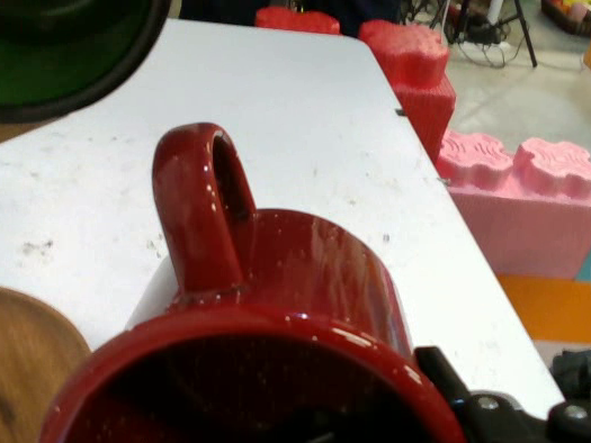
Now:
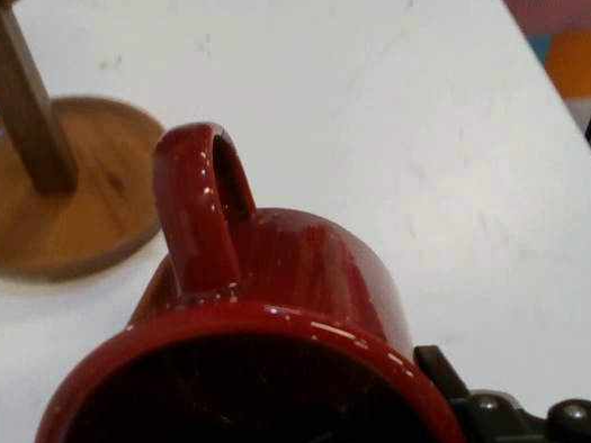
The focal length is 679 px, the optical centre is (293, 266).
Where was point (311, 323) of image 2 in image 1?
moved
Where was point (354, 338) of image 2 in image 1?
moved
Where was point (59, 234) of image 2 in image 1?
out of view
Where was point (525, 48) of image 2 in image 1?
[512, 309]
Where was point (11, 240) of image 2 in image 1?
out of view
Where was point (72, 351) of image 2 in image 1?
out of view
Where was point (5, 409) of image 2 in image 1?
out of view
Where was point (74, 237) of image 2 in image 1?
out of view
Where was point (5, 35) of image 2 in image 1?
out of view
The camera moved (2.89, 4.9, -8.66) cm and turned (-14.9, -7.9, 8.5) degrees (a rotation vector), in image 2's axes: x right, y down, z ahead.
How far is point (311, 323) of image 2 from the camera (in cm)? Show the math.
Match in image 1: it moved, so can't triangulate
Depth by eye ≈ 12.3 cm
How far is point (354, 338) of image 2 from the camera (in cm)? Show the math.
Match in image 1: it moved, so can't triangulate
Depth by eye ≈ 12.4 cm
